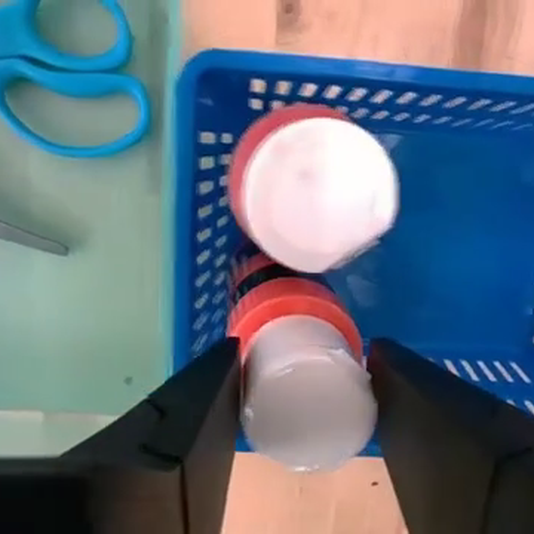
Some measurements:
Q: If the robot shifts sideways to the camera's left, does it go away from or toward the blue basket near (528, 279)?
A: away from
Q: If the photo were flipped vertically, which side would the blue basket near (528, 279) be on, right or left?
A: right
